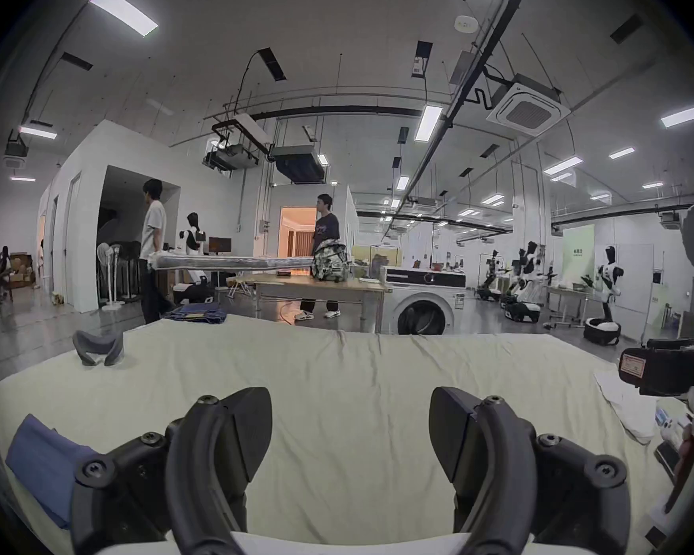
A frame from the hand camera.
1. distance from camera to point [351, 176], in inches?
326.5
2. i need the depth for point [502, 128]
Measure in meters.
4.657
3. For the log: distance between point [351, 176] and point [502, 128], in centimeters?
568.1
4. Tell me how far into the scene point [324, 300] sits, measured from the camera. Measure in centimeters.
141.6
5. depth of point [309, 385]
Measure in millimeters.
513
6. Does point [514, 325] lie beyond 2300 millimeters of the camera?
yes
